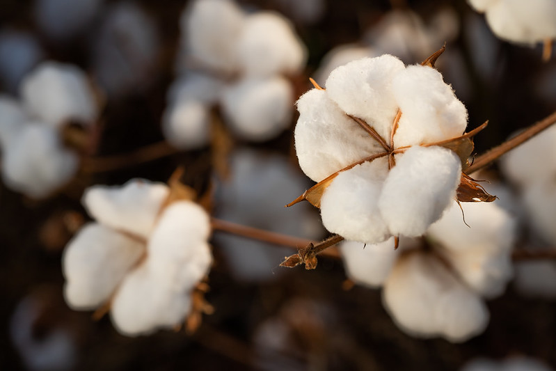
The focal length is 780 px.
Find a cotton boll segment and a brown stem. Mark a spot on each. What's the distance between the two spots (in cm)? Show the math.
Cotton boll segment: at (433, 300), depth ≈ 30.6 cm
Brown stem: at (129, 158), depth ≈ 44.1 cm
Gap across the image ≈ 15.7 cm
Depth gap = 44.1 - 30.6 = 13.5 cm
Straight-line distance = √(gap across the image² + depth gap²) = √(15.7² + 13.5²) = 20.7 cm
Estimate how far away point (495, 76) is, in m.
0.430
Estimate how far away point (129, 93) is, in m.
0.469
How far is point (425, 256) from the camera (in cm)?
31.9
